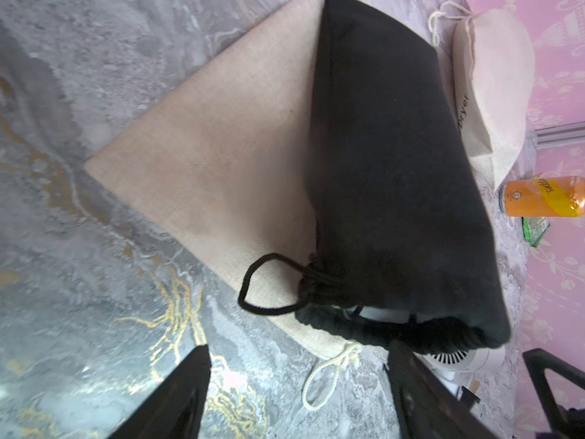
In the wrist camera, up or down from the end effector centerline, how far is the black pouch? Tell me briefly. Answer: 2.5 centimeters up in the wrist view.
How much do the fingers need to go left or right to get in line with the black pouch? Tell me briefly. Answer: Probably 4.5 centimeters to the right.
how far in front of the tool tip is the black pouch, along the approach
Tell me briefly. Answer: About 2.6 centimeters, forward only.
